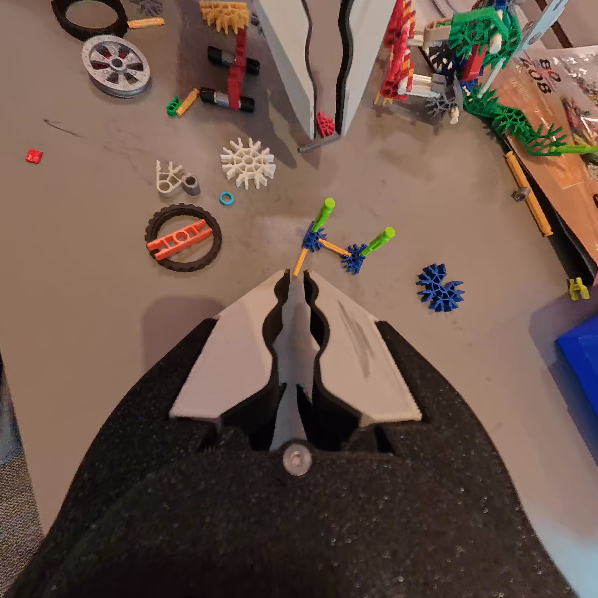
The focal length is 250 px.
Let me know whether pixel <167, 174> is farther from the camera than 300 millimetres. no
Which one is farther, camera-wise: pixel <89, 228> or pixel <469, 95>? pixel <469, 95>
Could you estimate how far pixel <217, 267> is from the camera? ~164 millimetres
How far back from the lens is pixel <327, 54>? ~221 millimetres
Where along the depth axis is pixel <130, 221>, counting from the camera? ~159 millimetres
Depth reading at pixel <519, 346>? ~201 millimetres
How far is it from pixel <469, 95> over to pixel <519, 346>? ~230 millimetres
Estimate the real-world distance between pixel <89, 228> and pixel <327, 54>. ~241 millimetres
